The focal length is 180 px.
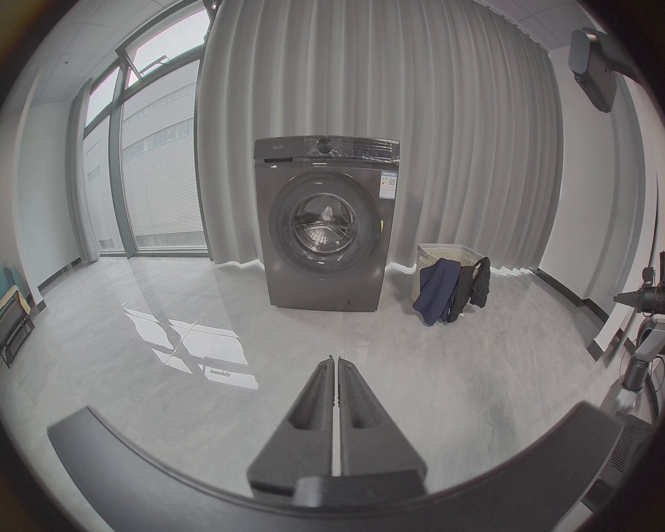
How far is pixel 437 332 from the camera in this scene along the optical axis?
82.1 cm

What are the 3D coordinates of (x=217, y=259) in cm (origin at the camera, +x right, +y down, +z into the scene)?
(-97.5, -5.4, 137.7)

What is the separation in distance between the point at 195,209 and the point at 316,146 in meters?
1.44

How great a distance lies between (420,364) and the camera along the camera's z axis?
65.9 cm

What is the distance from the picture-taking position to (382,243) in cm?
78.6

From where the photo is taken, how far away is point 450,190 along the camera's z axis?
1.14 m

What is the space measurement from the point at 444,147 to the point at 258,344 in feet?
5.59

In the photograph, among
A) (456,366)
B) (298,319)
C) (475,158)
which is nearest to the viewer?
(456,366)

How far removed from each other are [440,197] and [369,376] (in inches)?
51.09

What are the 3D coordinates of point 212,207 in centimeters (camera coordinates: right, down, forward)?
(-93.4, -45.4, 120.6)

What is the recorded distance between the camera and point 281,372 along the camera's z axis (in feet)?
2.06

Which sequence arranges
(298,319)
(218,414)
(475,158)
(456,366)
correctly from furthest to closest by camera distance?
1. (475,158)
2. (298,319)
3. (456,366)
4. (218,414)

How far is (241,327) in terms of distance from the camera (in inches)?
32.49

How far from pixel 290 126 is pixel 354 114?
1.428 ft

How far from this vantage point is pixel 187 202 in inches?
53.20

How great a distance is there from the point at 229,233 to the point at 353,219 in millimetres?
1091

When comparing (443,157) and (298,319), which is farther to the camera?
(443,157)

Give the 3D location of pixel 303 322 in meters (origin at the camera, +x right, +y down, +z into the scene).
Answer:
(-0.147, 0.290, 0.894)

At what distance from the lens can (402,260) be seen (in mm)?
1464

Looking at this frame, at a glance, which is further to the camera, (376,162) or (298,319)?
(298,319)

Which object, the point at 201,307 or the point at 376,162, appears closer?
the point at 376,162

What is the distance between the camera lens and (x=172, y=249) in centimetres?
159.4

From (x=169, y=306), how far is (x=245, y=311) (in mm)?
563
